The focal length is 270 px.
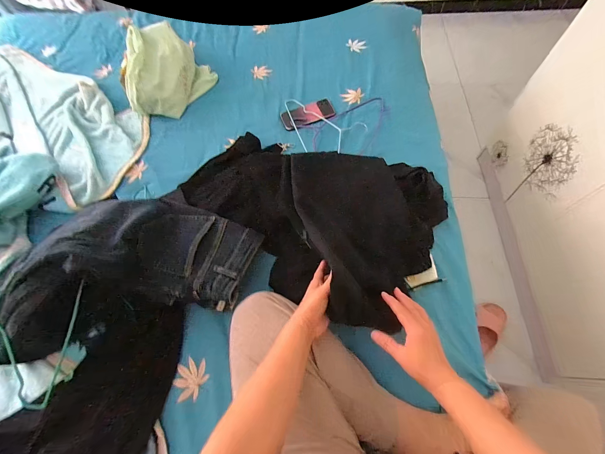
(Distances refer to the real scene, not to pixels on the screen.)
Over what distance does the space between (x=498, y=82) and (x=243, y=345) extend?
5.957 ft

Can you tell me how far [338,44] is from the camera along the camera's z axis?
967 millimetres

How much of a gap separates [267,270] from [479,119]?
55.05 inches

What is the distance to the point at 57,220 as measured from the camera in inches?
30.19

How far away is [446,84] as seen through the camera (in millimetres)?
1382

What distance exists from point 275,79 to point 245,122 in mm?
209

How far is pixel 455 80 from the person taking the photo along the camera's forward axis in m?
1.398

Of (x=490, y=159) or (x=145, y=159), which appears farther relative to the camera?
(x=490, y=159)

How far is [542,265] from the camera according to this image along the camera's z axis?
85.8 centimetres

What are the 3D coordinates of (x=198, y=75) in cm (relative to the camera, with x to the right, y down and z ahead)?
(-35.0, -50.6, 89.5)

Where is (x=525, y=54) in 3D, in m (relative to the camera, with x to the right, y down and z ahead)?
(1.206, -0.936, 1.449)

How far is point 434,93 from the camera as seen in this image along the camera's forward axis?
1400 millimetres

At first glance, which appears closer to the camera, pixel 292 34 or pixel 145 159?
pixel 145 159

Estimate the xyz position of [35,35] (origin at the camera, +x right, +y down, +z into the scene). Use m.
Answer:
(-1.043, -0.749, 1.043)

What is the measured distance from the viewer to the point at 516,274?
39.69 inches

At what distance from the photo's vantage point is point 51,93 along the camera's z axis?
3.123ft

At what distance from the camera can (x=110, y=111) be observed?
84.8 centimetres

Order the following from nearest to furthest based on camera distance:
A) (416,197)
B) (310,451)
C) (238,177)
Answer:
(310,451) → (416,197) → (238,177)

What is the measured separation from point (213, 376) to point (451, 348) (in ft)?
1.597

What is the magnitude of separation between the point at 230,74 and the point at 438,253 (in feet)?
2.854

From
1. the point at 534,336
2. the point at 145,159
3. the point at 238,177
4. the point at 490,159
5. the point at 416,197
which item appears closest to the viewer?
the point at 416,197

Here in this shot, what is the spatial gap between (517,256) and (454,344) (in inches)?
27.45

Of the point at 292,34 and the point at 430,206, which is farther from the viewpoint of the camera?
the point at 292,34
